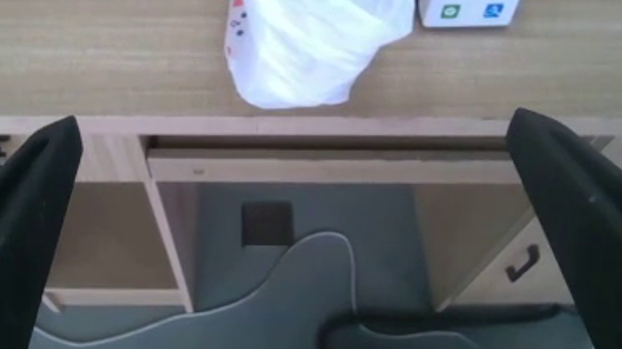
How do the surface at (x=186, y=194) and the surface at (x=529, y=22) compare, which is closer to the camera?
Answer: surface at (x=529, y=22)
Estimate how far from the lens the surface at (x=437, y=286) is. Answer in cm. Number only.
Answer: 102.5
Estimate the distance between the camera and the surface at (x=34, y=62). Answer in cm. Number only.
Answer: 45.4
